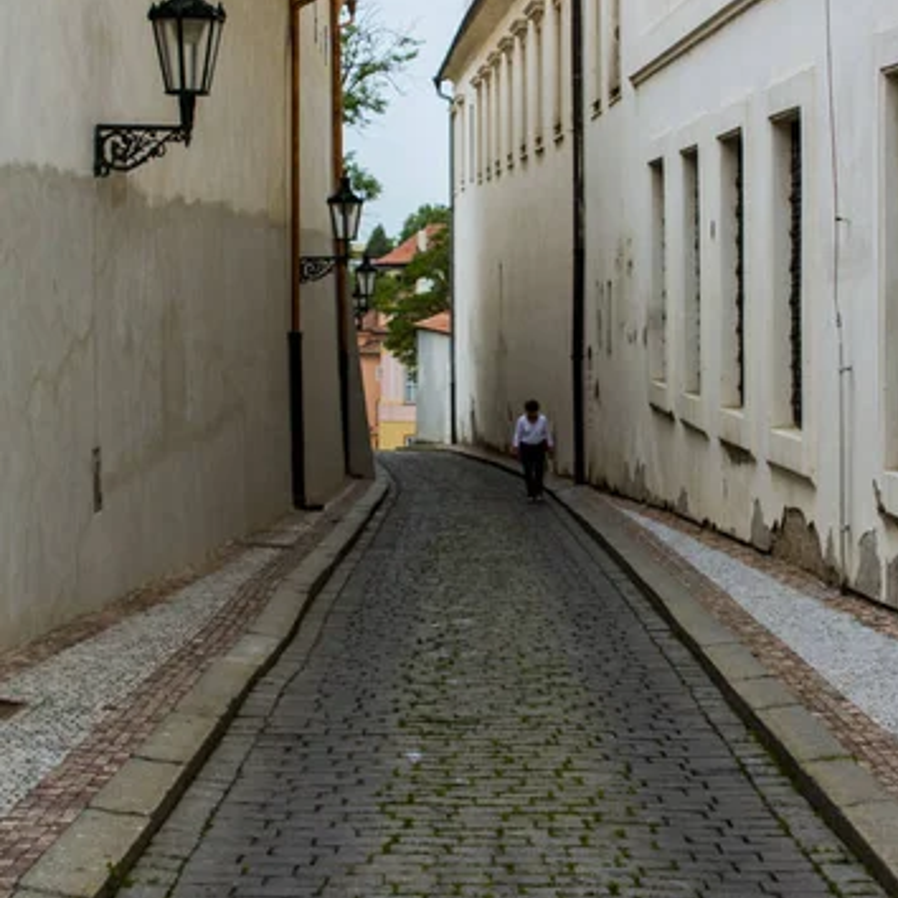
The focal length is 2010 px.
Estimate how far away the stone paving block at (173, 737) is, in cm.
726.0
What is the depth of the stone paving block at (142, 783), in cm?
648.8
